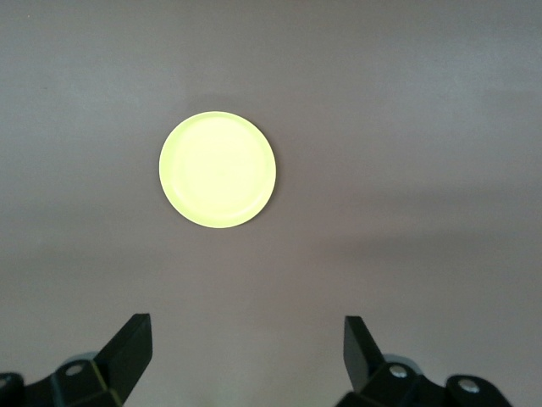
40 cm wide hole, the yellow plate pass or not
Yep.

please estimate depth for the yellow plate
52.4 cm.

